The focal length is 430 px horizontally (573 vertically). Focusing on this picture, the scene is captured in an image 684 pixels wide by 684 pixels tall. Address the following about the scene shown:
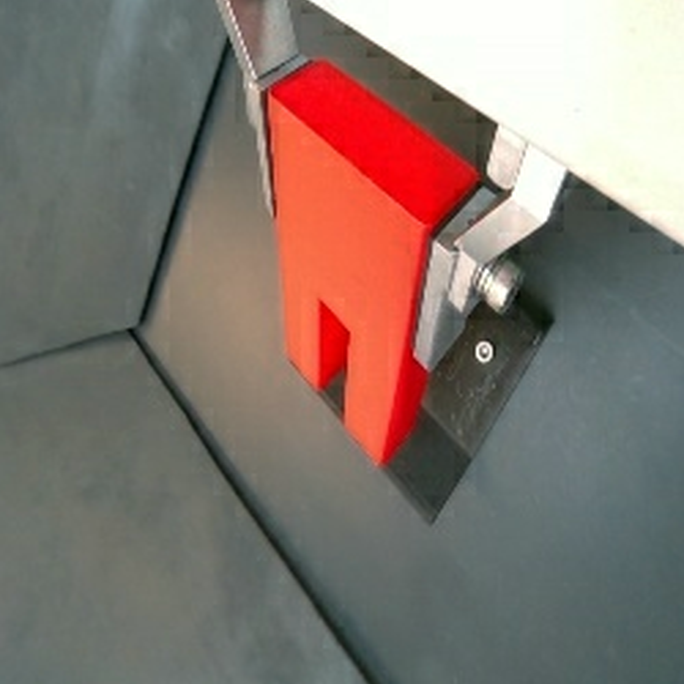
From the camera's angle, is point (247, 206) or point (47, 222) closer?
point (247, 206)

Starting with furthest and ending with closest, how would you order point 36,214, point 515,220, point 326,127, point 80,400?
point 80,400 > point 36,214 > point 326,127 > point 515,220

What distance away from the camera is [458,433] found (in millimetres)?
262

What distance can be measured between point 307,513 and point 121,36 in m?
0.31

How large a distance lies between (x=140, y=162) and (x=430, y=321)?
0.33 m

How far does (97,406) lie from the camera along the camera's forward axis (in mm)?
388

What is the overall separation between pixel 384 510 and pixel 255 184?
209mm

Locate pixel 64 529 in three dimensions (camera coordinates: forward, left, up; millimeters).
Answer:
(344, 228, -116)

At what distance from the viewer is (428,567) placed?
0.28 meters

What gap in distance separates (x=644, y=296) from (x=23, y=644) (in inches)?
17.48

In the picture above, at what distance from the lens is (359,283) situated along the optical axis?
12.7 cm

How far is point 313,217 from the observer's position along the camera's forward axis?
5.13 inches

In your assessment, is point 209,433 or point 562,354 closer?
point 562,354

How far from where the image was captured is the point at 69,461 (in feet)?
1.21

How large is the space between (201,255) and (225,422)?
11.1 cm

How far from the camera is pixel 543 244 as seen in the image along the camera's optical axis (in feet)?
0.78

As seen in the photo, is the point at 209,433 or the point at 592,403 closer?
the point at 592,403

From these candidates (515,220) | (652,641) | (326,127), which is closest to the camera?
(515,220)

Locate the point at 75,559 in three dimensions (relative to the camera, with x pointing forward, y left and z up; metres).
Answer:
(0.335, 0.213, -0.130)

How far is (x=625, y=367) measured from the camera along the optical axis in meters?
0.22

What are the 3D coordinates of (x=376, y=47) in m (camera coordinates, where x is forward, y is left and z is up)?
(0.280, -0.023, 0.146)

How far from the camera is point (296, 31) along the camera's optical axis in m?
0.31

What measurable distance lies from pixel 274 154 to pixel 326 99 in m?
0.02
